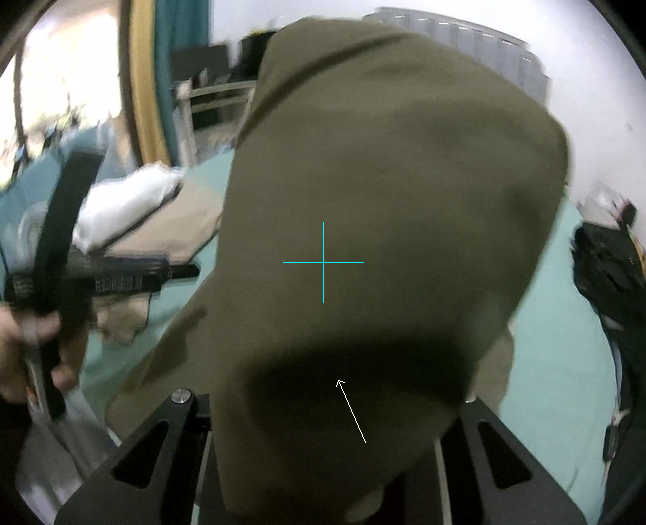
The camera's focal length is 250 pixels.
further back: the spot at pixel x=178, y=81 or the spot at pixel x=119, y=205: the spot at pixel x=178, y=81
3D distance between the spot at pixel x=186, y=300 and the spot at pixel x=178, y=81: 1691mm
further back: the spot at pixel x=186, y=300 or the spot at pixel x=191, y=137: the spot at pixel x=191, y=137
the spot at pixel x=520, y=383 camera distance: 207mm
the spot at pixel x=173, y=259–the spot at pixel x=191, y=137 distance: 1343mm
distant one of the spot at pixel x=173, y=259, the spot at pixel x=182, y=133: the spot at pixel x=182, y=133
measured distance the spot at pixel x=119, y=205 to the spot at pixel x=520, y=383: 614mm
